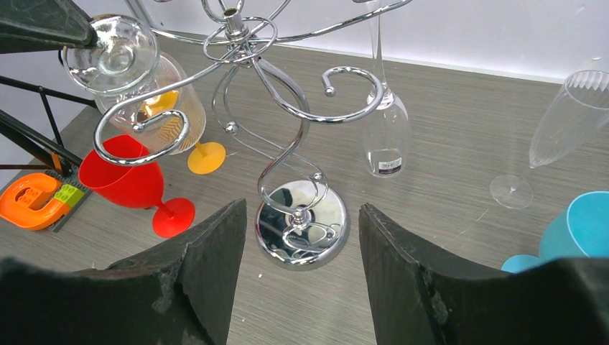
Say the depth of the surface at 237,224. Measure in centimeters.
13.0
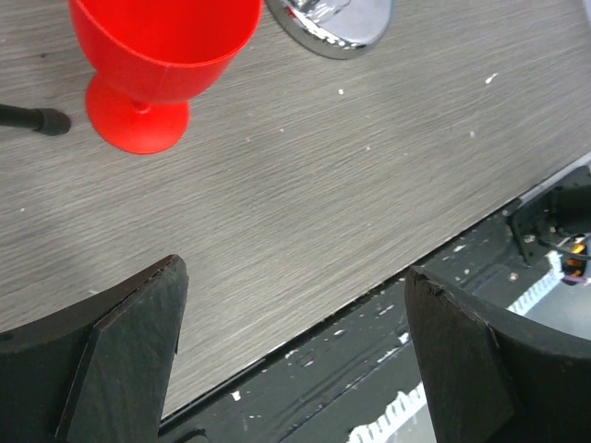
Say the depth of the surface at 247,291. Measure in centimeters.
33.6
